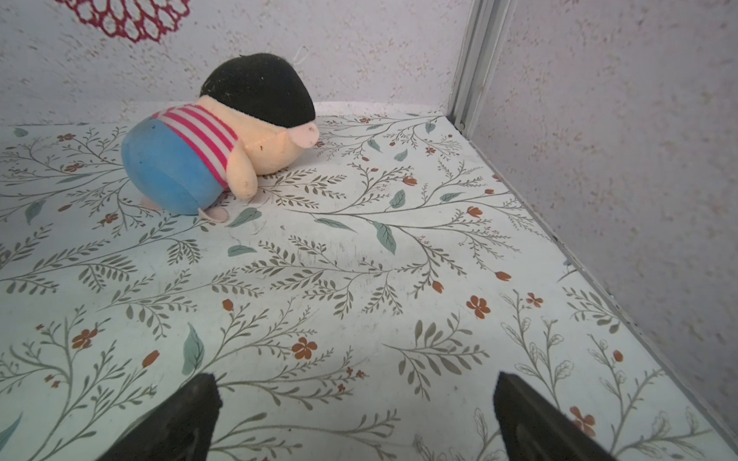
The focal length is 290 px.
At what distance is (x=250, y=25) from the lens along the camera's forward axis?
0.376 m

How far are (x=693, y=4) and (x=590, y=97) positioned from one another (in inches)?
3.37

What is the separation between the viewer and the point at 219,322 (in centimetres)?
19.2

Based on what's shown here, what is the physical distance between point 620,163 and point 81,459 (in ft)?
1.407

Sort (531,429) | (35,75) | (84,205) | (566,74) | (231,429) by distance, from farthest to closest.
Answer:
1. (35,75)
2. (566,74)
3. (84,205)
4. (231,429)
5. (531,429)

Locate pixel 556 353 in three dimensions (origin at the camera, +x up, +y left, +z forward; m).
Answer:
(-0.075, -0.123, 0.198)

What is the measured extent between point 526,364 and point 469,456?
68 mm

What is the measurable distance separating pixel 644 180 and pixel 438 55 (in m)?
0.313

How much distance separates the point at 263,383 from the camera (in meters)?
0.169

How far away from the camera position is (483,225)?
0.919 feet

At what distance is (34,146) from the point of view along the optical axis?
1.033ft

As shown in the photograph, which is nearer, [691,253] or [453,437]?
[453,437]

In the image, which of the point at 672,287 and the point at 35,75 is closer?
the point at 672,287

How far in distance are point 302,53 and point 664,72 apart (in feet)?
1.282

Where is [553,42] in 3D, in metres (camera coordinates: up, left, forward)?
(0.197, -0.206, 0.333)

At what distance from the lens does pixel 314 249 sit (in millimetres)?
244

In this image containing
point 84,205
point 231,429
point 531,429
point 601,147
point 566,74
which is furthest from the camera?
point 566,74

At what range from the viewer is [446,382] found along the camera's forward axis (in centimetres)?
17.9

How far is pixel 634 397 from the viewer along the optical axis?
18.3 centimetres

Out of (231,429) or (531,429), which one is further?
(231,429)

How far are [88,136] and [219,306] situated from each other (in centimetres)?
31.8

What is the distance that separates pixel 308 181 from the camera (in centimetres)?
31.0

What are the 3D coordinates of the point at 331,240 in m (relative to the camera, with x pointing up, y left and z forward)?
(-0.007, 0.033, 0.253)
